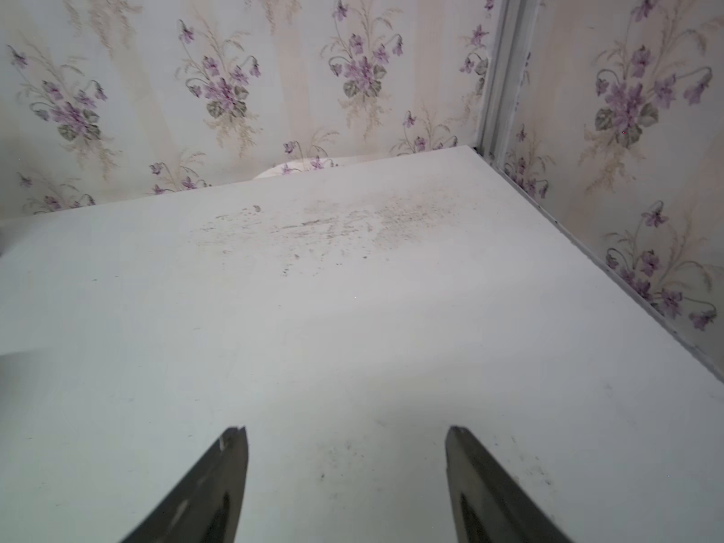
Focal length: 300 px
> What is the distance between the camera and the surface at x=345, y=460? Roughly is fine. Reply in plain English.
From the viewpoint of this photo, the surface at x=345, y=460 is 202 mm away.
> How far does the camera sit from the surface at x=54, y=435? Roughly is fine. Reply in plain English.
Looking through the camera, the surface at x=54, y=435 is about 217 mm away.
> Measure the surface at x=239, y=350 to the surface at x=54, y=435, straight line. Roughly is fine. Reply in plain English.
The segment joining the surface at x=239, y=350 and the surface at x=54, y=435 has a length of 145 mm.
